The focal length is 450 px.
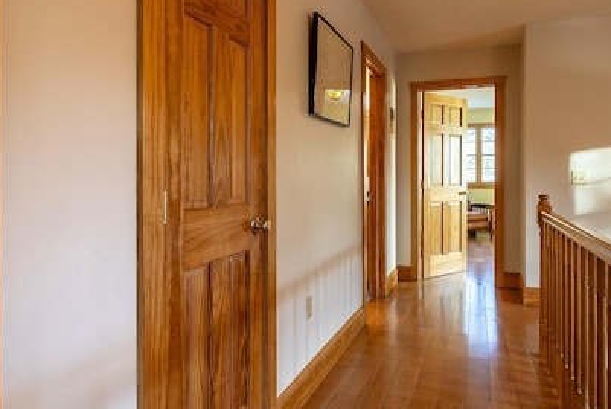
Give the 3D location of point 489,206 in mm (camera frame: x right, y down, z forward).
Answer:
(3499, 22, 8456)

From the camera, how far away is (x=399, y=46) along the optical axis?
14.7 feet

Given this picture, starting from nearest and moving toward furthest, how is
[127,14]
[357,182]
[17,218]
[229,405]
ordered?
[17,218], [127,14], [229,405], [357,182]

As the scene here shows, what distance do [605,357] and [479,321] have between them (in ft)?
6.41

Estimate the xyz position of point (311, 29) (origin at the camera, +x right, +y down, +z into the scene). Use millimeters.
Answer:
(34, -894, 2240)

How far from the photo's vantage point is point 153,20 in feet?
3.70

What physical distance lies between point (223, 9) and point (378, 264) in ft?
9.97

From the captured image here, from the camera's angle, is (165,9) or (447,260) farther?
(447,260)

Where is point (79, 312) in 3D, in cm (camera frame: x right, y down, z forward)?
(-47, 22, 100)

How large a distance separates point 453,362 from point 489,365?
20cm

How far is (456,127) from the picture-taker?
17.1 feet

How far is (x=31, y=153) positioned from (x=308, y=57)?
1589mm

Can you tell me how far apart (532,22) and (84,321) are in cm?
402

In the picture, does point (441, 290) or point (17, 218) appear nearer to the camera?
point (17, 218)

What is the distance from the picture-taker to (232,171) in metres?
1.60

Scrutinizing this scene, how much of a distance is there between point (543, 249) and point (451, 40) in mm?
2395

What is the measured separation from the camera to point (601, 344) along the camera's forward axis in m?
1.54

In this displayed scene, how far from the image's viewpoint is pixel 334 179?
268cm

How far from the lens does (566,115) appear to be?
12.2ft

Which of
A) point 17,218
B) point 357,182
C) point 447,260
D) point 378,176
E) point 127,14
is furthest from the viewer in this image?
point 447,260

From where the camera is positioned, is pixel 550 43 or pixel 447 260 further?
pixel 447 260

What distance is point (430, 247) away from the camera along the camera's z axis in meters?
4.90

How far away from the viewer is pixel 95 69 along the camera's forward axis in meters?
0.99
